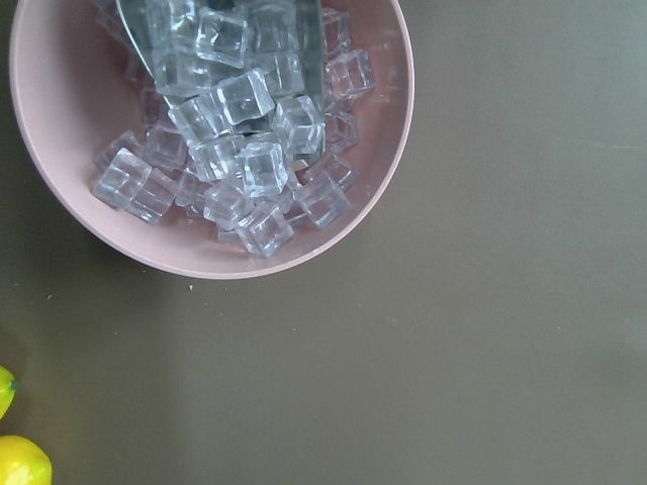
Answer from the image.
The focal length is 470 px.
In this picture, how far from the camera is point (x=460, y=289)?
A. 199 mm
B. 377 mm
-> B
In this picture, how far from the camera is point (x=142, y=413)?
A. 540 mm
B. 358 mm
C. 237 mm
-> B
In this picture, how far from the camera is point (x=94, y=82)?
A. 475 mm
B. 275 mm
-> B
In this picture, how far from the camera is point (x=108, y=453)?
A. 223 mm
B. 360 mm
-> B
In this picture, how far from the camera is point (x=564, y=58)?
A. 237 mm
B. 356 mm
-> B
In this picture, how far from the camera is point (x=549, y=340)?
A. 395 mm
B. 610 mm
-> A
